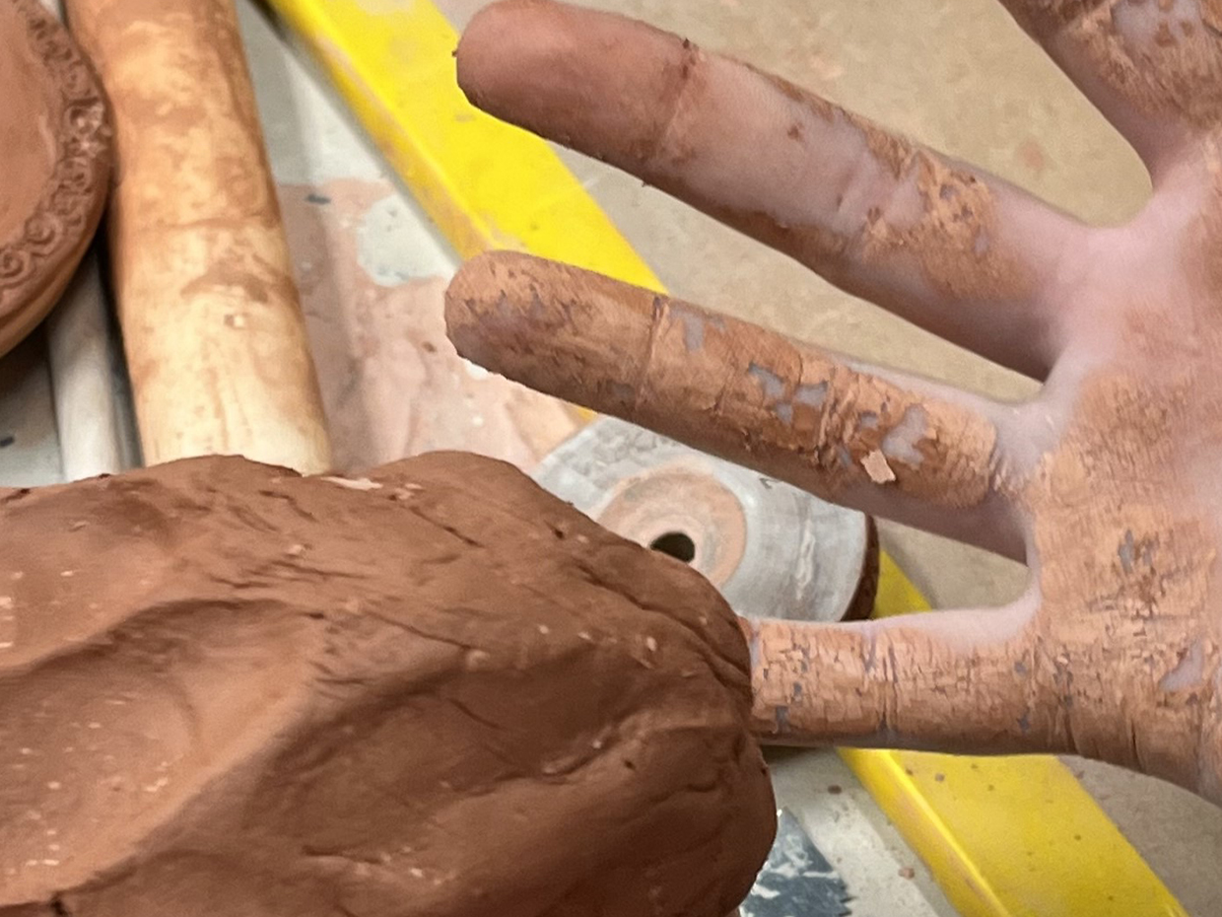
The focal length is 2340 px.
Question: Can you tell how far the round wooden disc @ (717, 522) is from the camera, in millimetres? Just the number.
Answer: 397

